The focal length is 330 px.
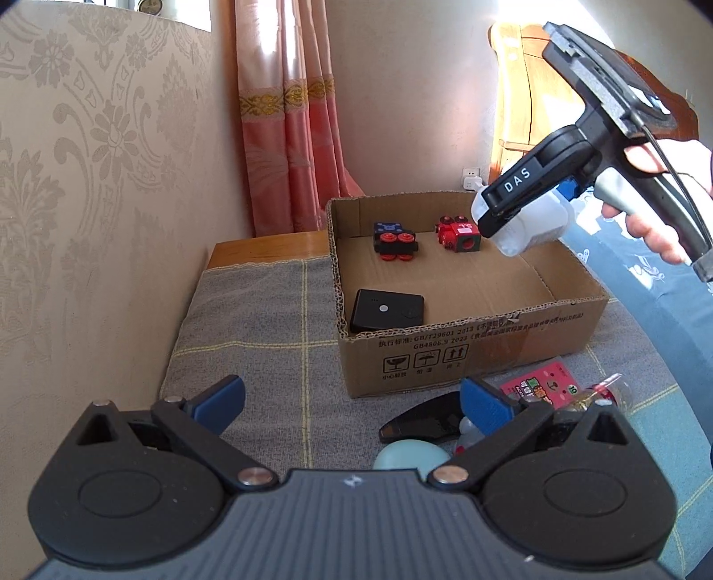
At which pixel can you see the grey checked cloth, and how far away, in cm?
[267,321], 34.1 cm

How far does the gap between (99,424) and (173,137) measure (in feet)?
1.299

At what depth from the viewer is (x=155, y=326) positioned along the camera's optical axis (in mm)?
296

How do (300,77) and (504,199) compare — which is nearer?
(504,199)

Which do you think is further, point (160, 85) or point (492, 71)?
point (492, 71)

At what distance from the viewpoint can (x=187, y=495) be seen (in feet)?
0.162

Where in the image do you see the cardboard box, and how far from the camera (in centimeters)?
[468,352], 25.2 centimeters

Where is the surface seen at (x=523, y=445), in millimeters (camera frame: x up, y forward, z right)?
(-37, 70, 43)

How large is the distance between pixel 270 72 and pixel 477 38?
3.222 ft

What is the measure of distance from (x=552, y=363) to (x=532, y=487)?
277 mm

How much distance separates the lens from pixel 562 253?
310mm

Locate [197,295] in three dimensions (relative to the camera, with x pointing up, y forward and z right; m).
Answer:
(0.005, 0.386, -0.195)

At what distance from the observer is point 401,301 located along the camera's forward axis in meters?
0.325

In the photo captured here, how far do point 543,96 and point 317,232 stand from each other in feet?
3.933

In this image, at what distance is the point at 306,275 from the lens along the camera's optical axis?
40.5 centimetres

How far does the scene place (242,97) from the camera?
60.6 cm

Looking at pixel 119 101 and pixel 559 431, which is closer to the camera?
pixel 559 431

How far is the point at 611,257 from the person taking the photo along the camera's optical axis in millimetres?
665

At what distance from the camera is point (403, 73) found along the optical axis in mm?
1073
